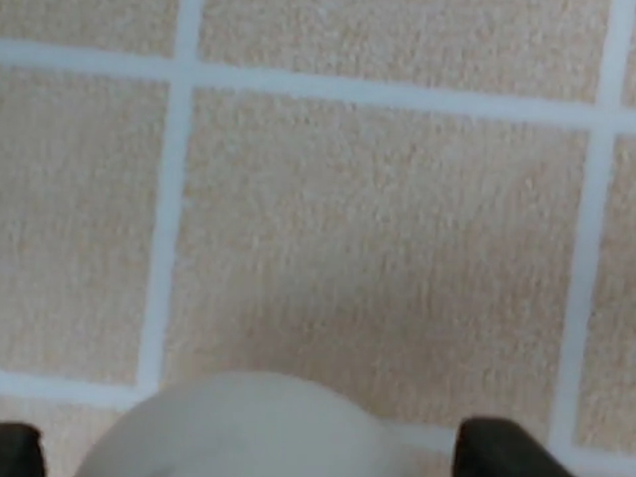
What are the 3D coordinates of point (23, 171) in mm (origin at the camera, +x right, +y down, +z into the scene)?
(-34, -8, 136)

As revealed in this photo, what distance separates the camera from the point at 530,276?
0.455ft

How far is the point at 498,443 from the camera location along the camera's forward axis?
111 mm

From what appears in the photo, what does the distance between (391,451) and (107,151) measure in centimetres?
4.8

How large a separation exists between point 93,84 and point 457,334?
0.050 meters

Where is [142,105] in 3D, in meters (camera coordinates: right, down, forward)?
(-0.020, -0.015, 0.135)

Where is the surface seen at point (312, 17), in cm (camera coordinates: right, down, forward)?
(-0.1, -2.5, 13.5)

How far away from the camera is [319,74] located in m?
0.135

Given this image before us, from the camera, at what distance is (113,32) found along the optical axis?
0.440 feet

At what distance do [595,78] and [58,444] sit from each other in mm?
74

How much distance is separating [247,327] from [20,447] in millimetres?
38

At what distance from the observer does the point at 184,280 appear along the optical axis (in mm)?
138

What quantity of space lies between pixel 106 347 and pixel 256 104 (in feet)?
0.109

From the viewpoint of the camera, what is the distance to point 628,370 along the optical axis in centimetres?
14.0

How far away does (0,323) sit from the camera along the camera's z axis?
138 millimetres

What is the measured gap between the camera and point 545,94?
13.6cm

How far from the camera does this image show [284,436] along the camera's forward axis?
0.356 feet

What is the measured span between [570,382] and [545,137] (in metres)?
0.028
